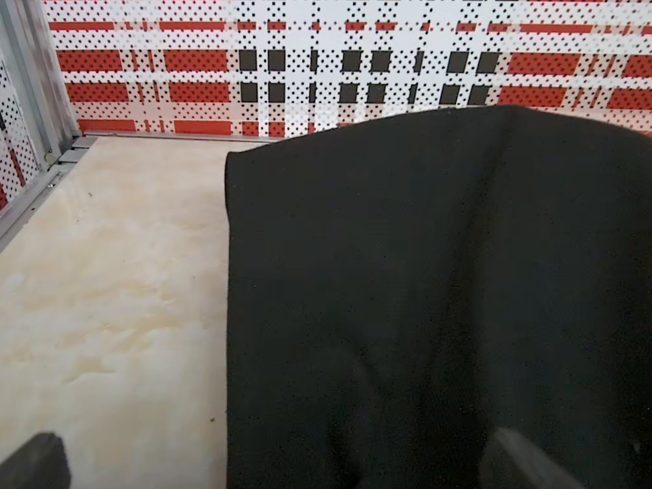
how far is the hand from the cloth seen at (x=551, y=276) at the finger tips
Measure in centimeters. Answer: Around 13.0 cm
